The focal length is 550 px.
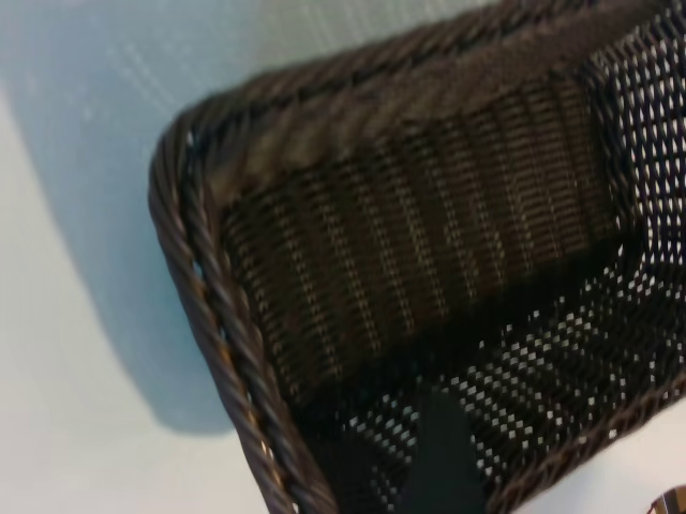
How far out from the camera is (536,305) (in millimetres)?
296

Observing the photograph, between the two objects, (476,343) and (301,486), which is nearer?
(301,486)

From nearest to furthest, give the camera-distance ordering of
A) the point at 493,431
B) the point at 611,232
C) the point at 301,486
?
the point at 301,486 → the point at 493,431 → the point at 611,232

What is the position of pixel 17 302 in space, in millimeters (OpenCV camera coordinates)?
(-120, 21, 202)

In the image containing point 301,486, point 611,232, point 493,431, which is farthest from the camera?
point 611,232

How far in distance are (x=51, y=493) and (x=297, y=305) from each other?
0.120 meters

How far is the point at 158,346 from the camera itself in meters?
0.229

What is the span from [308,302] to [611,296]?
16.5 centimetres

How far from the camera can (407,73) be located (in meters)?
0.190

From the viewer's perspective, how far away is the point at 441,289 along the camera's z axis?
0.906ft

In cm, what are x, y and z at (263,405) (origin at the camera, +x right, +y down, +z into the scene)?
(-2.7, 5.1, 17.4)

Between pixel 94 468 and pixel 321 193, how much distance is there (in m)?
0.146

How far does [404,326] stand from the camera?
0.887 feet

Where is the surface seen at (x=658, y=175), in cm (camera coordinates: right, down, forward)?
(16.6, -3.7, 29.9)

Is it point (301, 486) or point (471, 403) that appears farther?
point (471, 403)

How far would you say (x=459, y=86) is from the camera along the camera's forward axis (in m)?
0.241

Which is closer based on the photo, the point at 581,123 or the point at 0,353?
the point at 0,353

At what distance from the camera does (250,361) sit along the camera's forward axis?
0.558ft

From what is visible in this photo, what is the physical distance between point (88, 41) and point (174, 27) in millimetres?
31

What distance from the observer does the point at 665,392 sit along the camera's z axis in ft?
0.795

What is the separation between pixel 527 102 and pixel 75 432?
254 mm

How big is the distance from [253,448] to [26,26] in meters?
0.161

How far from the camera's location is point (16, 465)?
0.211 metres
